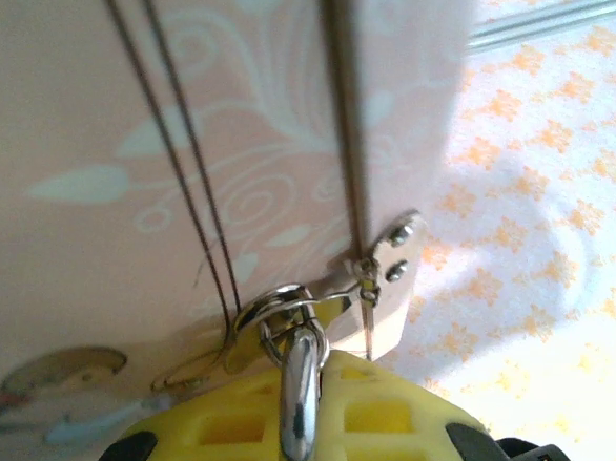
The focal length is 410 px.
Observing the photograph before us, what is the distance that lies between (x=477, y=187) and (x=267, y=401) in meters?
0.676

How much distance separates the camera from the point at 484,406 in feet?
2.029

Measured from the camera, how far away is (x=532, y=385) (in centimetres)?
61.8

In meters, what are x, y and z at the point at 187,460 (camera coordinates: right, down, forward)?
(-0.017, 0.033, 0.059)

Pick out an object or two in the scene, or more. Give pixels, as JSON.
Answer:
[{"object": "silvery shackle", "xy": [299, 393]}, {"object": "tin", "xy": [132, 130]}]

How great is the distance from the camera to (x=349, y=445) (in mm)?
59

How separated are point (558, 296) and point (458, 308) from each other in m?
0.152

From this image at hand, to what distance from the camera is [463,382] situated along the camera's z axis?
24.67 inches

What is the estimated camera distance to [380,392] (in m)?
0.073

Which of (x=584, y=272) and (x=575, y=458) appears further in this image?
(x=584, y=272)

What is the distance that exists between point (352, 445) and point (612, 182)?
2.536ft

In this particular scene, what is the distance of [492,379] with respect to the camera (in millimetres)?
624

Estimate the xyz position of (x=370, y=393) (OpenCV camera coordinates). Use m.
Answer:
(0.011, 0.029, 0.073)

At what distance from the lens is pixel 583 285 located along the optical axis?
63.4 cm

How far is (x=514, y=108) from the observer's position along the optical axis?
69.3 cm

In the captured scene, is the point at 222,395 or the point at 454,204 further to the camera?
the point at 454,204

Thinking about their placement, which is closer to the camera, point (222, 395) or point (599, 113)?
point (222, 395)

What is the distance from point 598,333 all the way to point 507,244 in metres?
0.184
